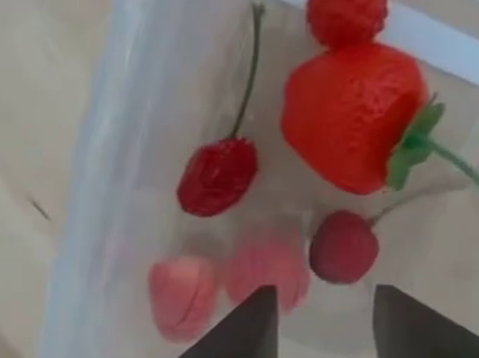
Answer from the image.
Prompt: The smaller red berry near [344, 3] sits toward which compass direction, west or east, if this photo was taken with the camera level and looking south?
Response: west

Prompt: If the image is split into two equal columns numbered 0 and 1 from the left, which holds the smaller red berry near [344, 3], column 1 or column 0?
Response: column 1

